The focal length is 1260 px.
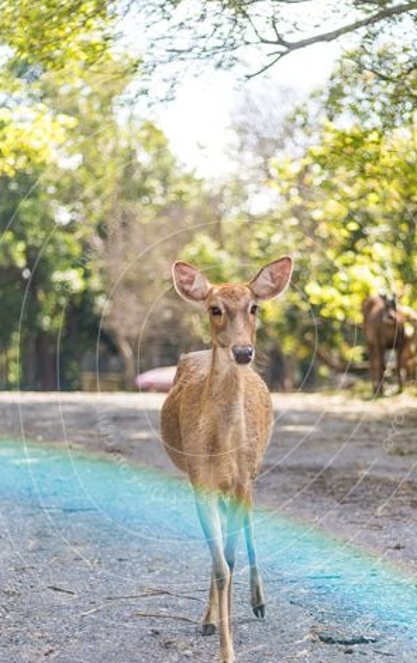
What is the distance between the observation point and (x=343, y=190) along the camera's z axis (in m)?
16.6

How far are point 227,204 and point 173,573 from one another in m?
14.0

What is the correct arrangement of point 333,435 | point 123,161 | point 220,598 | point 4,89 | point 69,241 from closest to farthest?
1. point 220,598
2. point 4,89
3. point 333,435
4. point 123,161
5. point 69,241

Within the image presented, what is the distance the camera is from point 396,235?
60.7ft

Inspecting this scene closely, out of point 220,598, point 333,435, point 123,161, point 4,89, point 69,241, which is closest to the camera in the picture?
point 220,598

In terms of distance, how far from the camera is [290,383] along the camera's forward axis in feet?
104

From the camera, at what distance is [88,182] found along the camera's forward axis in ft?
81.1

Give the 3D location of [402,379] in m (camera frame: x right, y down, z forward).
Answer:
(3.45, 0.85, 22.40)

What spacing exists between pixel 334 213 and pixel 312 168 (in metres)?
1.79

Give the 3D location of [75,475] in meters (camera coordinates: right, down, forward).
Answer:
(-1.42, 1.53, 13.42)

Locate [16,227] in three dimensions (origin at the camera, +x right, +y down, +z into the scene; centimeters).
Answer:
(-495, -268, 3278)

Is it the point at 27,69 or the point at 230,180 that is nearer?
the point at 27,69

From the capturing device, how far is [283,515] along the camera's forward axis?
35.5 ft

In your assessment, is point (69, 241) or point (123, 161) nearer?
point (123, 161)

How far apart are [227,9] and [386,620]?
6.07 meters

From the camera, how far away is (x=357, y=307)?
19681mm

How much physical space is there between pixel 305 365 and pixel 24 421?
17280mm

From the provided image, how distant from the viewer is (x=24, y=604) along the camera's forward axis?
7.92 metres

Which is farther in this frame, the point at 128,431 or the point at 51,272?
the point at 51,272

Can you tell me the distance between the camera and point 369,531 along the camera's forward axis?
9.93 meters

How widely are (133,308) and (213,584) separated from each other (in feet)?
80.3

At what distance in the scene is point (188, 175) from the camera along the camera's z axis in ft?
74.9

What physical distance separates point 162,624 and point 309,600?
1.08m
